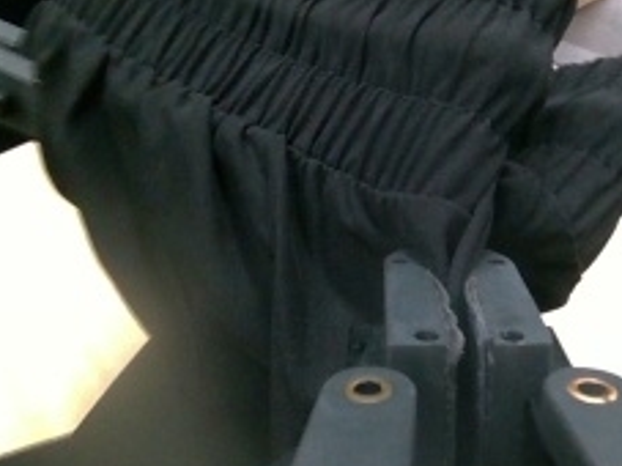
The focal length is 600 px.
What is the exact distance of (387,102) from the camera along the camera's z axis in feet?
0.395

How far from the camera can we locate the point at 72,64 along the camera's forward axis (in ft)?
0.548

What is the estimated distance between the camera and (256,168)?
134 millimetres

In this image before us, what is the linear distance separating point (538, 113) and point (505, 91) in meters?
0.014

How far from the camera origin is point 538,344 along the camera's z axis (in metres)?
0.075

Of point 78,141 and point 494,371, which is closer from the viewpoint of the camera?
point 494,371

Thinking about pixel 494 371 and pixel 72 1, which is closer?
pixel 494 371

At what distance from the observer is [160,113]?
0.487 feet

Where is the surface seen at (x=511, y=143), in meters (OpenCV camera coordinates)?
(0.041, -0.018, 0.119)

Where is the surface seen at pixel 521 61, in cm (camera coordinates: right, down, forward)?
(3.9, -3.2, 10.8)

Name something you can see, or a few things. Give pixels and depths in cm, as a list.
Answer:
- cloth (305,105): 13.0 cm

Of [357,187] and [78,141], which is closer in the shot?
[357,187]

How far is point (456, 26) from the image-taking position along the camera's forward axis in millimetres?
111

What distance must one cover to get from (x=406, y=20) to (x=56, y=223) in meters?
0.429

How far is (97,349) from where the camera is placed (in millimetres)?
386

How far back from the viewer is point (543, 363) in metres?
0.076

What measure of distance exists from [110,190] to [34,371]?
26.3cm
